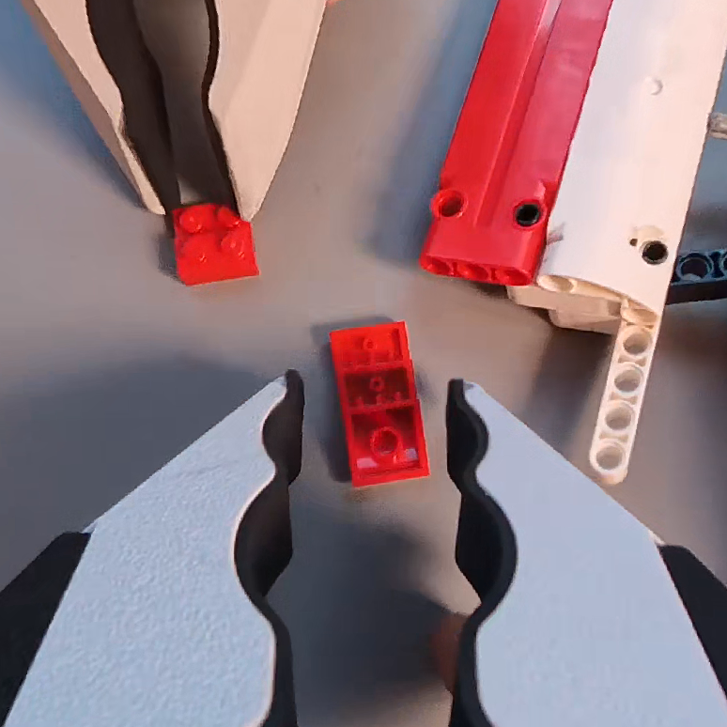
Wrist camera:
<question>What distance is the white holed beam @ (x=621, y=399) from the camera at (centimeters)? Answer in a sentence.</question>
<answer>The camera is separated from the white holed beam @ (x=621, y=399) by 14.7 cm.</answer>
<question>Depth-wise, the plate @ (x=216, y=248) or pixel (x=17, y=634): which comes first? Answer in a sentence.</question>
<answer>From the camera's viewpoint, the closer of the plate @ (x=216, y=248) and pixel (x=17, y=634) is pixel (x=17, y=634).</answer>
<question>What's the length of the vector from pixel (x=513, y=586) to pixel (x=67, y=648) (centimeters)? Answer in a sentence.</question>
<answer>The 3D distance between pixel (x=513, y=586) and pixel (x=67, y=648) comes to 4.9 cm.</answer>
